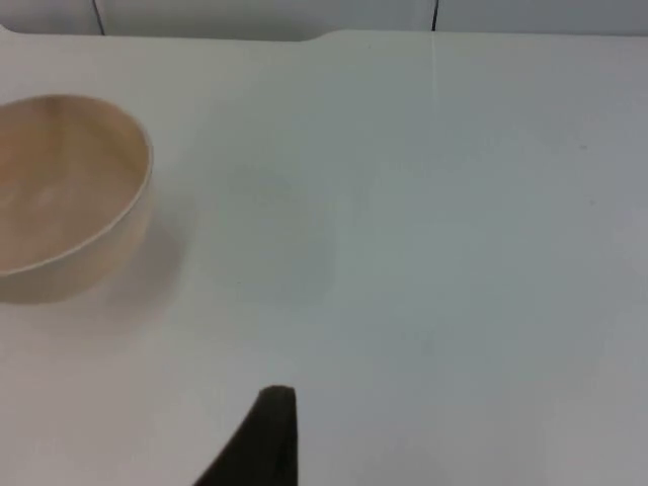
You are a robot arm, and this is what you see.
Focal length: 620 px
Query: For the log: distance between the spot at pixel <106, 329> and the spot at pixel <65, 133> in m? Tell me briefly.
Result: About 0.149 meters apart.
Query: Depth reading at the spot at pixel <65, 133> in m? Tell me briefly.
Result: The depth is 0.460 meters.
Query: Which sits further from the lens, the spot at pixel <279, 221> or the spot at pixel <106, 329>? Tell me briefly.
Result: The spot at pixel <279, 221>.
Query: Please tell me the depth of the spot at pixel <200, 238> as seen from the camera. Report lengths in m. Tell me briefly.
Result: The depth is 0.518 meters.
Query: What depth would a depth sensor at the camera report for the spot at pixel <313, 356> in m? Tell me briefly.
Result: Close to 0.442 meters.
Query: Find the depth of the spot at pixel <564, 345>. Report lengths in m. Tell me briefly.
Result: I'd estimate 0.446 meters.
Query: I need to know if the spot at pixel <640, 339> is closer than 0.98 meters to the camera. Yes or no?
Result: Yes
